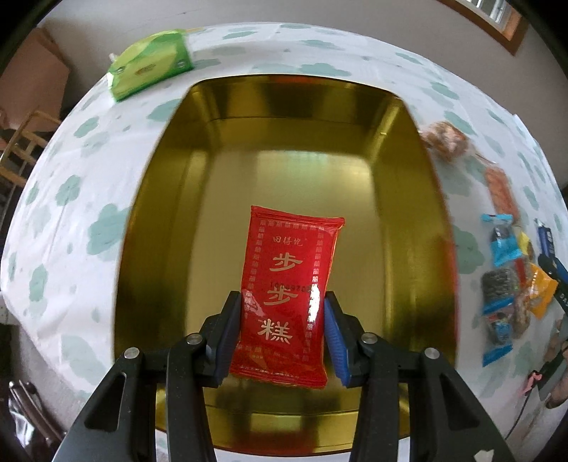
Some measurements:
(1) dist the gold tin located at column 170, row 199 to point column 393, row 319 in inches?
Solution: 6.9
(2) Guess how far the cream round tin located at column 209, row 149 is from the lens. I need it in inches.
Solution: No cream round tin visible.
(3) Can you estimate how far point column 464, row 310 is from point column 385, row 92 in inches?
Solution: 7.6
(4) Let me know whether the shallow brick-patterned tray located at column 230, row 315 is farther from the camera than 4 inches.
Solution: Not found.
